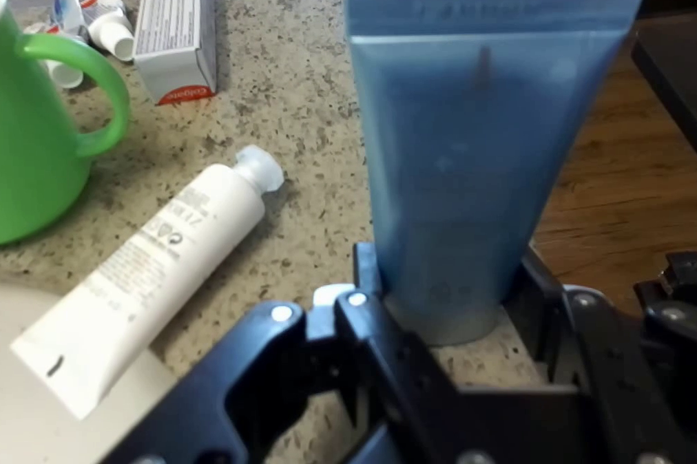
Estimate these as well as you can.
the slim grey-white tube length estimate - 4 in.
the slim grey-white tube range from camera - 7 in.
